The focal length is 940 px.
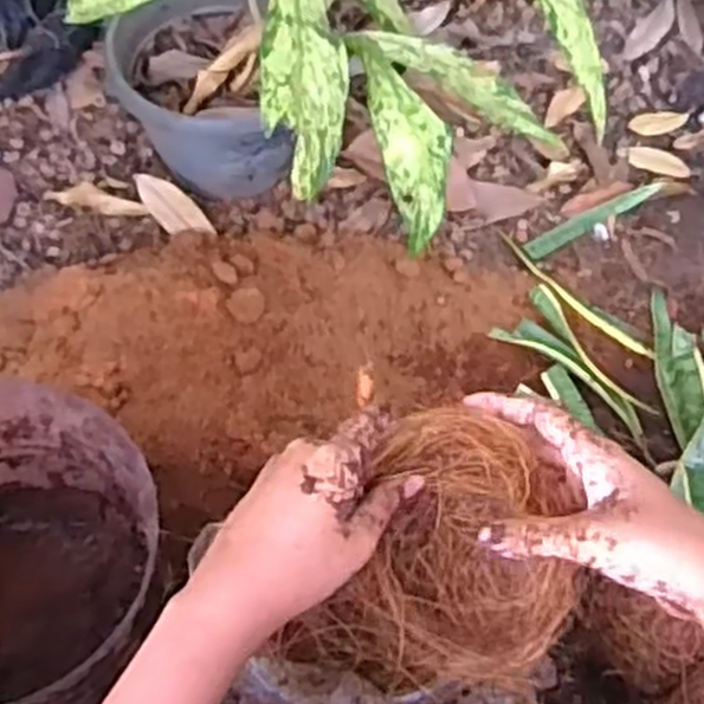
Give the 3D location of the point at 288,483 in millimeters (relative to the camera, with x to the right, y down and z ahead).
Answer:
(-30, 62, 445)

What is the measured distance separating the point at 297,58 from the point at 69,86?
1.694ft

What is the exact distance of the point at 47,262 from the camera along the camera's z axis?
109.2 centimetres

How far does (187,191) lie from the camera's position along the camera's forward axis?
110.6 cm

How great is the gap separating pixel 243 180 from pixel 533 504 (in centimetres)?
70.3

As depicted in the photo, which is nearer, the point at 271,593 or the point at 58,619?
the point at 271,593

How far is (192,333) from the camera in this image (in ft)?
3.152

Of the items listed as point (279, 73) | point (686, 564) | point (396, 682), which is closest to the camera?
point (686, 564)

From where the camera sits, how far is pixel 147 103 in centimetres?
98.6

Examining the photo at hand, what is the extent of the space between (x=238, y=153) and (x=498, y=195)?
326 mm

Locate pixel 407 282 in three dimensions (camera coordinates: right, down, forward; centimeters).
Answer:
(6.2, -7.7, 104.3)

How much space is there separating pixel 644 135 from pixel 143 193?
2.033 feet

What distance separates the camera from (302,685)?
2.140 feet

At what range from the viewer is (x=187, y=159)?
3.366 ft

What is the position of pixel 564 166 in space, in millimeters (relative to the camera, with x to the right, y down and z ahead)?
(262, -228, 1160)

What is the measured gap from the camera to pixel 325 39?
771 mm

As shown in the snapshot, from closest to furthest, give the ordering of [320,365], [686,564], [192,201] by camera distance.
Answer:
[686,564] → [320,365] → [192,201]

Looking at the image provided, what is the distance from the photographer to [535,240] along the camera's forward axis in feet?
3.668

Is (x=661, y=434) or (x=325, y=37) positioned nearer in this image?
(x=325, y=37)

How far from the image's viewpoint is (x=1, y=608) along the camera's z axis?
2.700 feet

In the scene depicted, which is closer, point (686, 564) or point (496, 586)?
point (686, 564)

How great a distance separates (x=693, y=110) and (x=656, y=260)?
0.746 feet

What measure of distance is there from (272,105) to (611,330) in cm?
50.5
